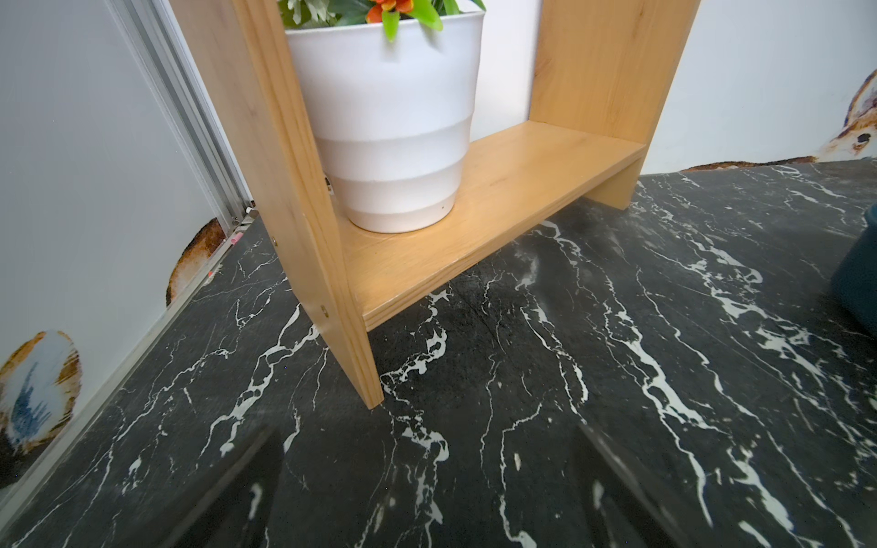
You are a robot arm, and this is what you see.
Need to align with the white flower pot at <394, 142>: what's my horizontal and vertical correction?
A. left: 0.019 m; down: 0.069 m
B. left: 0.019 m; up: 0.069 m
B
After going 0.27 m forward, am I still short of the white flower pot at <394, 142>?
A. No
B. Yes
A
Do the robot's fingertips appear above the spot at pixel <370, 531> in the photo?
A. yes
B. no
A
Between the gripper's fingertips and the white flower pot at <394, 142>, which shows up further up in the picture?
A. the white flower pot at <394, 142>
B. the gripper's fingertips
A
